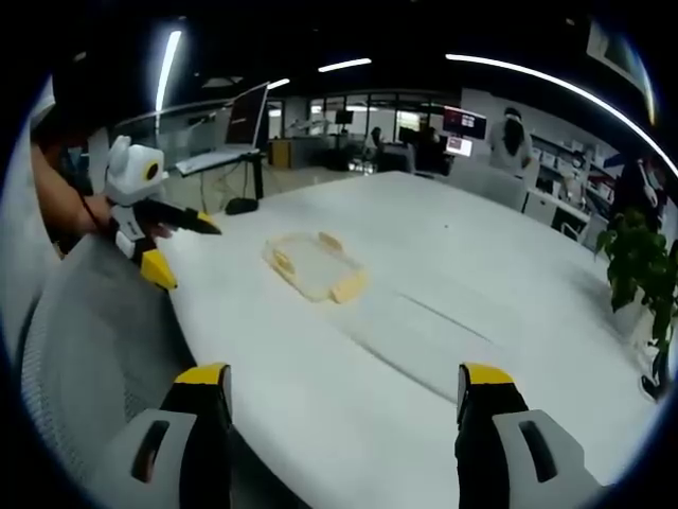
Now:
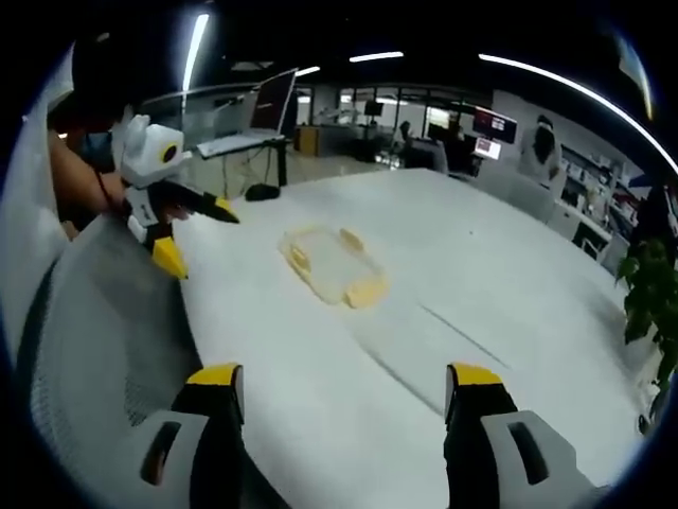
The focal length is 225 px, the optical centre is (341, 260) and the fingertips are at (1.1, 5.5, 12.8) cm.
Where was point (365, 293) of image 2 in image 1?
[347, 289]
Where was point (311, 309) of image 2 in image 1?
[297, 308]
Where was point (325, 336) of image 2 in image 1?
[314, 331]
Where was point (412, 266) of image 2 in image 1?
[391, 261]
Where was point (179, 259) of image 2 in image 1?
[167, 269]
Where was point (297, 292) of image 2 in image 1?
[281, 293]
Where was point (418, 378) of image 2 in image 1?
[408, 360]
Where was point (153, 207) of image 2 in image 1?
[139, 223]
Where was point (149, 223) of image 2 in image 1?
[137, 237]
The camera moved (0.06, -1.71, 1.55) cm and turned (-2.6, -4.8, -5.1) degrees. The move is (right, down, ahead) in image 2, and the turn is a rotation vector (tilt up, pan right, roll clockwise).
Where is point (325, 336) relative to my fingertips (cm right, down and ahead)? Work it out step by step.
Same point in image 1: (314, 331)
Lens distortion: too large to triangulate
Depth ≈ 24.3 cm
Right of the camera ≈ -1.8 cm
Down from the camera ≈ 8.5 cm
From the fingertips = (right, down, depth) − fingertips = (-1.8, 8.5, 24.3) − (1.1, 5.5, 12.8) = (-2.9, 3.0, 11.5) cm
Would closing now pinch that exact spot? no
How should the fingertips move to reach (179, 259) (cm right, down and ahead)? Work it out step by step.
Same point in image 1: (167, 269)
Lens distortion: too large to triangulate
Depth ≈ 18.4 cm
Right of the camera ≈ -16.3 cm
Down from the camera ≈ -0.2 cm
From the fingertips = (right, down, depth) − fingertips = (-16.3, -0.2, 18.4) − (1.1, 5.5, 12.8) = (-17.4, -5.7, 5.6) cm
Would closing now pinch that exact spot? no
